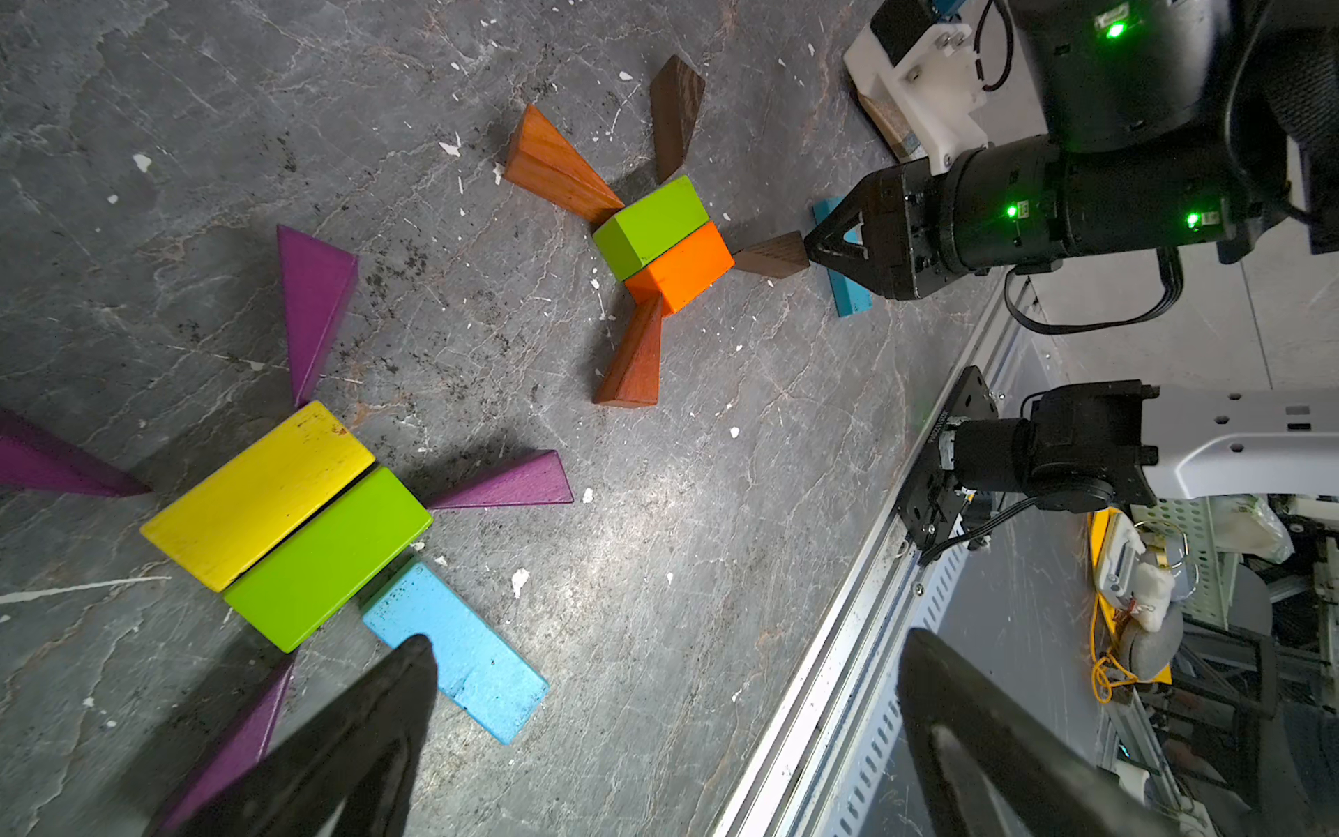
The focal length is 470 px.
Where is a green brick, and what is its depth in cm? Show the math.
Pixel: (309, 577)
Edge pixels: (302, 527), (356, 591)
Span in pixels = √((356 − 302)² + (591 − 527)²) = 84 px
Real span ≈ 2.9 cm
Depth = focal length × real span ÷ span in pixels = 470 × 2.9 ÷ 84 = 16.2 cm
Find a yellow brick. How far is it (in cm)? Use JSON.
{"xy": [234, 515], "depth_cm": 15.6}
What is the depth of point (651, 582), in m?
0.272
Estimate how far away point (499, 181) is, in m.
0.245
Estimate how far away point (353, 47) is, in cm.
21.3
